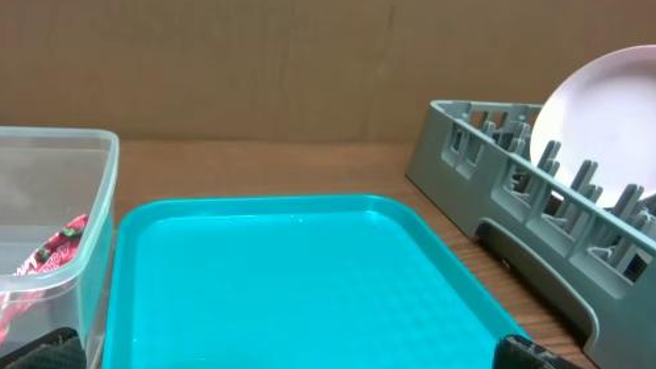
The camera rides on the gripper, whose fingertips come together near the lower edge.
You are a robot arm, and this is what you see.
Query: find the forward offset of the grey dish rack at (x=626, y=292) from the fingertips along the gripper's pointing direction
Give it in centimeters. No need to be exact.
Result: about 18 cm
Query: Would you say the grey dish rack at (x=626, y=292) is left or right of the gripper?
Result: right
